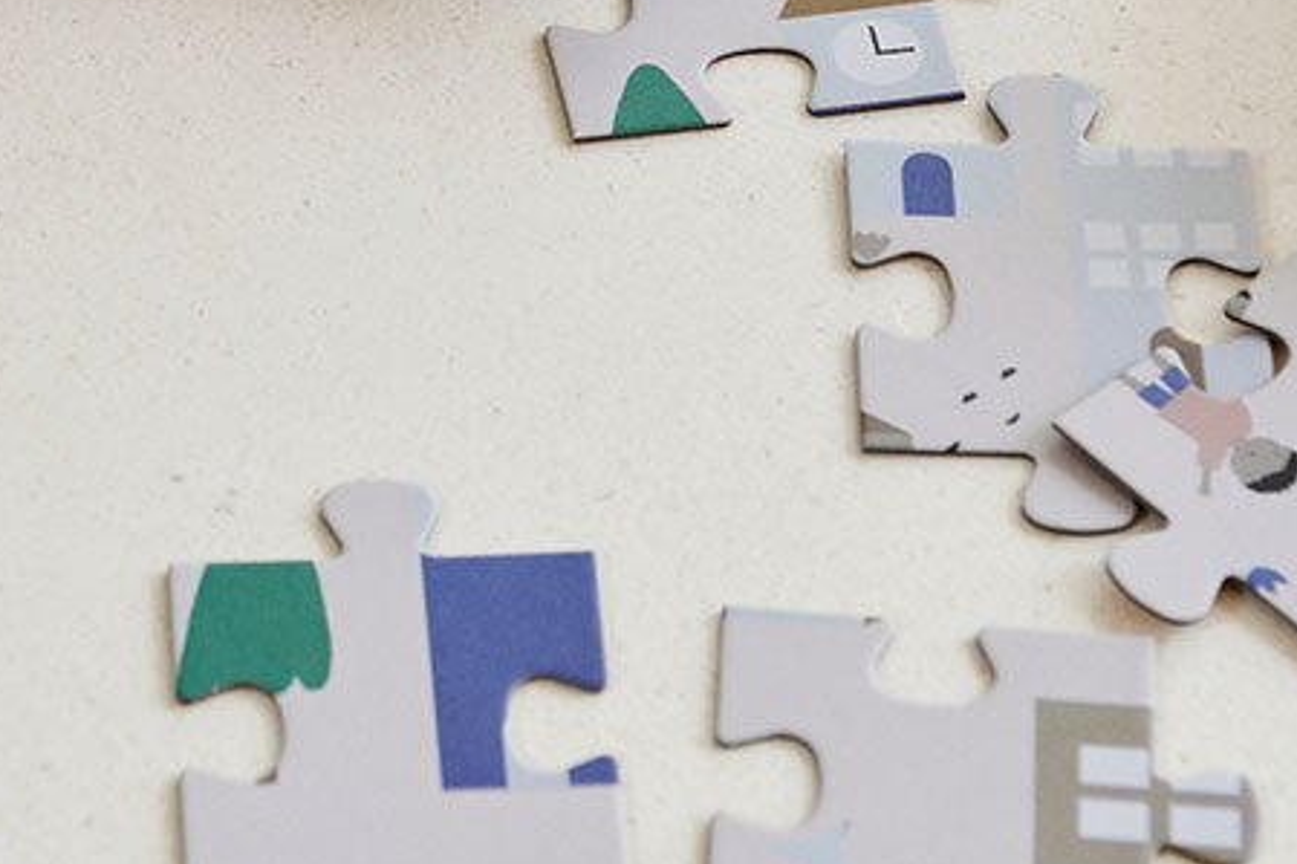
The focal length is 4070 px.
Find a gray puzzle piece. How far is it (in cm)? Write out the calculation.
Pixel: (960, 798)
Endpoints: (717, 735), (1249, 827)
Span in the image = √((1249 - 717)² + (827 - 735)²) = 540 px
Real span ≈ 10.0 cm
Distance from the camera = focal length · real span / span in the image = 4070 · 10.0 / 540 = 75.4 cm
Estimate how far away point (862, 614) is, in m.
0.779
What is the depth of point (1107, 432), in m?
0.795
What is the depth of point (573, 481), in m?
0.799
